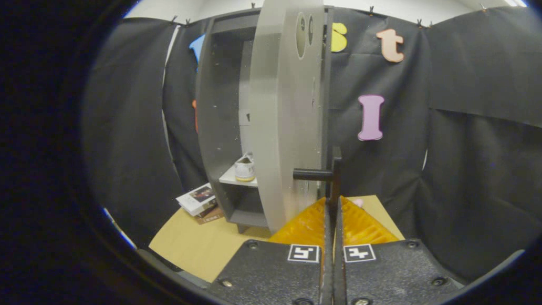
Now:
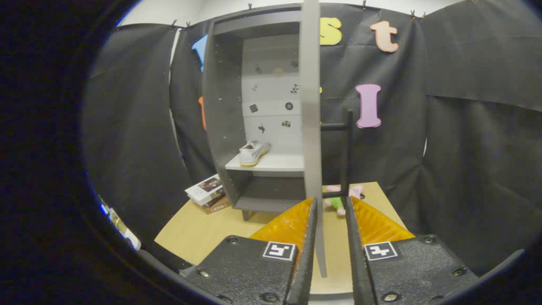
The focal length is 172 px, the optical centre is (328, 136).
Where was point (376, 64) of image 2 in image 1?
[381, 74]
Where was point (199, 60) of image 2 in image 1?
[196, 60]
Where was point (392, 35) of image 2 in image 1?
[398, 44]
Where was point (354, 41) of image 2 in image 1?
[359, 49]
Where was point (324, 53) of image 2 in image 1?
[327, 61]
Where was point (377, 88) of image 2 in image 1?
[381, 99]
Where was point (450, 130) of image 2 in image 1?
[452, 144]
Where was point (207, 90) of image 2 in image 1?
[201, 93]
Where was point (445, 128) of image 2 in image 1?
[447, 141]
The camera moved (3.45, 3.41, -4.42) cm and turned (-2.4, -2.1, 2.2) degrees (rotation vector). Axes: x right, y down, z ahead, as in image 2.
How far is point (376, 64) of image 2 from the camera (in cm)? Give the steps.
In image 1: (381, 74)
Lens distortion: too large to triangulate
Estimated depth ≈ 97.7 cm
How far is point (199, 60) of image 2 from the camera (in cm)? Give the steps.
In image 1: (196, 60)
Lens distortion: too large to triangulate
Estimated depth ≈ 81.1 cm
